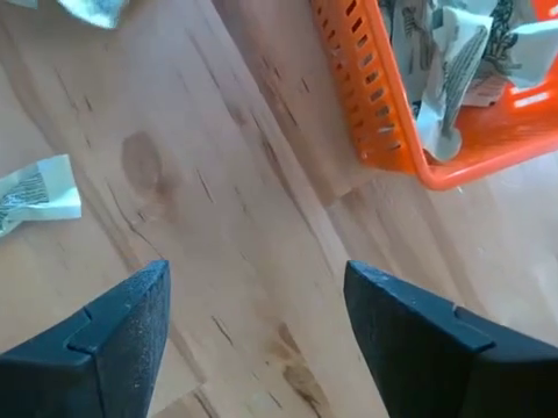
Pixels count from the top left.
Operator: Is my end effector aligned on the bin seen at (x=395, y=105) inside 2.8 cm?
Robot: no
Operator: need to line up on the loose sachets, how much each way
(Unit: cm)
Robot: 10.2 cm to the left / 0.3 cm up
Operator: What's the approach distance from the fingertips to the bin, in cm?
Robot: 4.6 cm
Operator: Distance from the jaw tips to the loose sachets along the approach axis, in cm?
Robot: 5.0 cm
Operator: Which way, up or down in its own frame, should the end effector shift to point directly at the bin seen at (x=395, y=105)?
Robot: up
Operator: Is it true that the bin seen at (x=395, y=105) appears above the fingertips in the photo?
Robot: yes
